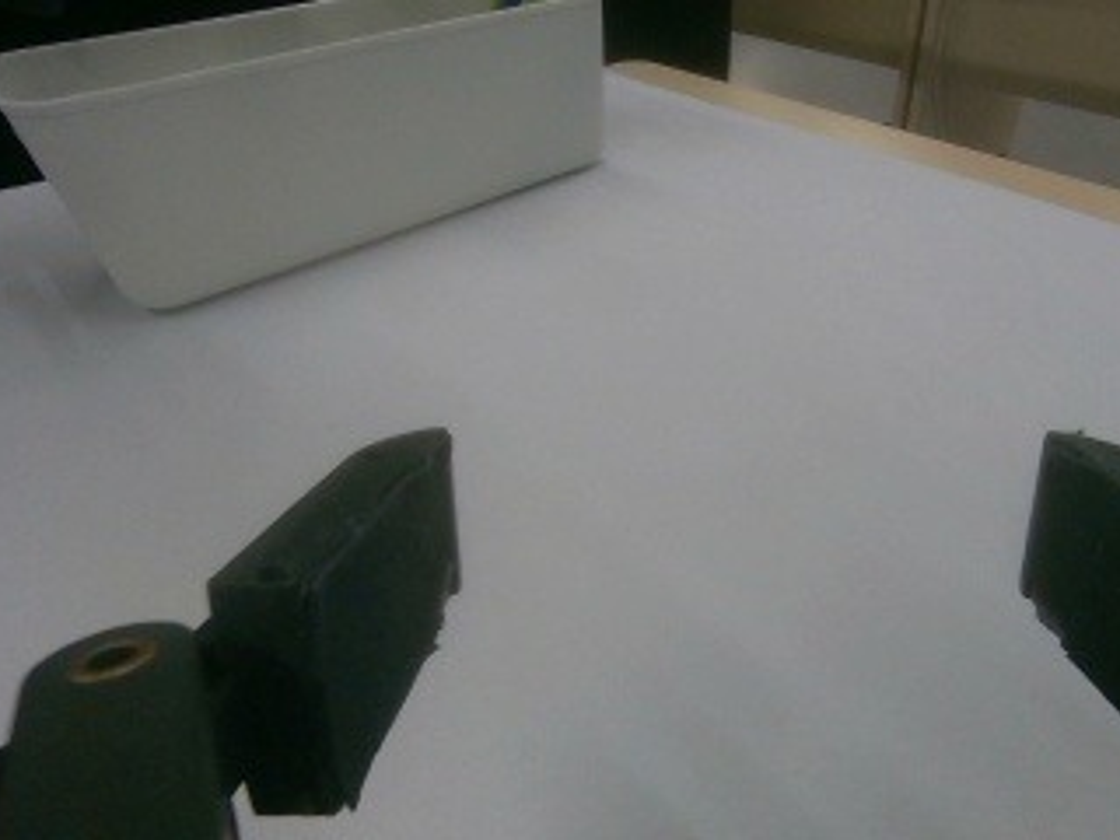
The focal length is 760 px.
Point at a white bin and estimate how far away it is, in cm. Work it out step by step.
Position in the image: (330, 120)
Edge pixels: (52, 186), (601, 97)
Size in pixels = √((601 − 52)² + (186 − 97)²) = 556 px
Real size ≈ 27.2 cm
Distance = focal length × real size ÷ size in pixels = 760 × 27.2 ÷ 556 = 37.2 cm
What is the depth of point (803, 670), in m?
0.198
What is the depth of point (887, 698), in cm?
19.0
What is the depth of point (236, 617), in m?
0.061
